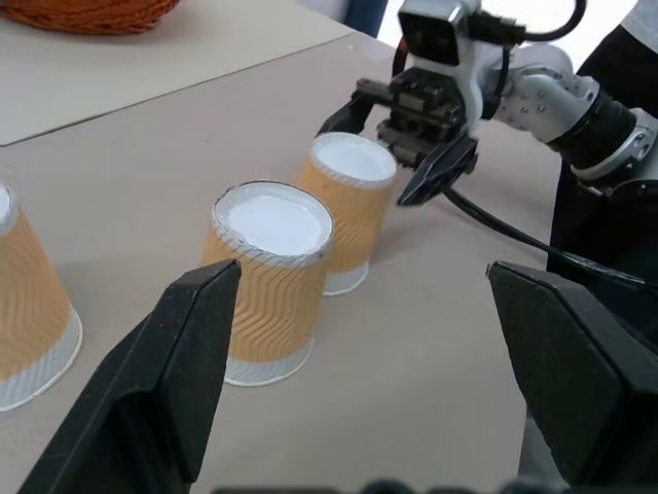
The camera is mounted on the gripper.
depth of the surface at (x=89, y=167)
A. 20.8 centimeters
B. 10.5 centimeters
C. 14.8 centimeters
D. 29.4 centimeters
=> D.
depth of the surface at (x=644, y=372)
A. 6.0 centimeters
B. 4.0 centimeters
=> A.
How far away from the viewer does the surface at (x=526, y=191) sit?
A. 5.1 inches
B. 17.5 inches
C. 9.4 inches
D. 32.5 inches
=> B.
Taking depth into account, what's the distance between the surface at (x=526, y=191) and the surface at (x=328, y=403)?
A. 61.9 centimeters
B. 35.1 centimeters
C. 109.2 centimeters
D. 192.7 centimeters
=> B.
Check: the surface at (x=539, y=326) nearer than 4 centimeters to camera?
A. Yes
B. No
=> B.
